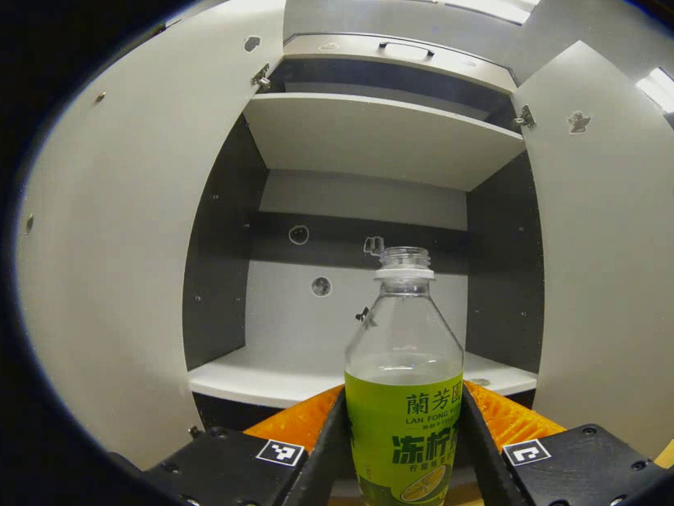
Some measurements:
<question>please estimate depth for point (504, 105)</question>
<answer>Around 374 mm.</answer>
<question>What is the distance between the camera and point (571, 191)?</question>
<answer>Around 222 mm.</answer>
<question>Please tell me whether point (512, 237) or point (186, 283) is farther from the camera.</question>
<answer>Point (512, 237).</answer>
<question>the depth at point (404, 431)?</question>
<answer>Around 83 mm.</answer>
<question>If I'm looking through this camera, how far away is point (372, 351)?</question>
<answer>Around 106 mm.</answer>
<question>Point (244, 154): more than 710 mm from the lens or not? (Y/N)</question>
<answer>N.</answer>
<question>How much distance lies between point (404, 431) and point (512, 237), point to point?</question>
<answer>Around 397 mm.</answer>
